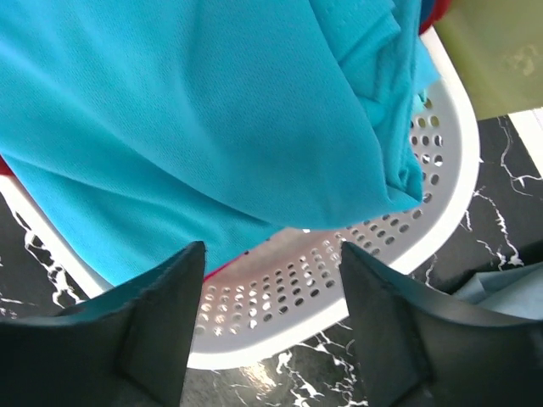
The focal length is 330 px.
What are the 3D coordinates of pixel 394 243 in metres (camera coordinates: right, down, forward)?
(0.073, 0.022, 0.202)

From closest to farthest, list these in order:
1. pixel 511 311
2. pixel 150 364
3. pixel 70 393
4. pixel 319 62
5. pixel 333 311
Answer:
pixel 70 393
pixel 150 364
pixel 319 62
pixel 333 311
pixel 511 311

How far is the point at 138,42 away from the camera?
0.415 ft

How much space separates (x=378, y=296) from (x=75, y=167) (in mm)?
146

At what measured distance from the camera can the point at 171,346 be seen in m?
0.102

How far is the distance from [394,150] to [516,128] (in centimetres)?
19.4

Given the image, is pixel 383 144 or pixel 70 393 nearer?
pixel 70 393

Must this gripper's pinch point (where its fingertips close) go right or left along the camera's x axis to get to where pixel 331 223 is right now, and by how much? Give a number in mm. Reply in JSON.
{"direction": "right", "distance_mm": 27}

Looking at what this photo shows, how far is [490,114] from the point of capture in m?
0.178

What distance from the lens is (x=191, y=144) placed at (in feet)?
0.470

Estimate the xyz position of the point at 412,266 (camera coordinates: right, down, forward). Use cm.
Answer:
(7.9, 3.4, 19.1)

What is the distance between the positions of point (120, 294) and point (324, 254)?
0.178m

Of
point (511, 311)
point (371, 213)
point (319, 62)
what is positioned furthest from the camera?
point (511, 311)

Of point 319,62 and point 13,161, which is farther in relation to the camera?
point 13,161

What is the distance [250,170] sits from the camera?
146mm

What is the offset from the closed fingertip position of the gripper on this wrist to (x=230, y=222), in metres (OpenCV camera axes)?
(-0.021, -0.011, 0.023)

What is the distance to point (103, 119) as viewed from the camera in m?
0.144

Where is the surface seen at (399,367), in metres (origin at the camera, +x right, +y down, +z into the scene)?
(0.030, 0.039, 0.080)

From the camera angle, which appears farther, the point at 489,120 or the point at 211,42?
the point at 489,120

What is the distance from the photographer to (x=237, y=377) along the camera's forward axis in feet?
0.978

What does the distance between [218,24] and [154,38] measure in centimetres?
2.5

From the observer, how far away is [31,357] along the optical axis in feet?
0.158

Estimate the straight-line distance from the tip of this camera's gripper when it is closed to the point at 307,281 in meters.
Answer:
0.090

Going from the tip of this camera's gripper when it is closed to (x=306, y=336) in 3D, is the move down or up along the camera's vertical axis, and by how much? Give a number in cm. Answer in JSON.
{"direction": "down", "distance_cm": 5.7}

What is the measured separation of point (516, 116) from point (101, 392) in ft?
1.054

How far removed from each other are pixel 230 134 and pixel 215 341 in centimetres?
13.6

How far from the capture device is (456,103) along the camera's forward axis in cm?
17.8
